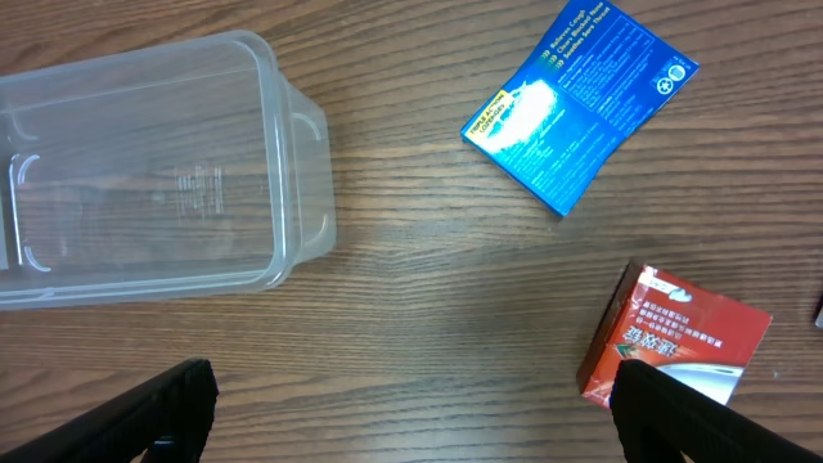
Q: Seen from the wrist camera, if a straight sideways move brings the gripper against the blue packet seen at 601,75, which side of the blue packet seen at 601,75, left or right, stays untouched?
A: right
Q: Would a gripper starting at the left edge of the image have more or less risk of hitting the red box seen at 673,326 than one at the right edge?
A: less
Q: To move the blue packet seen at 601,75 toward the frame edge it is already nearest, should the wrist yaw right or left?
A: left
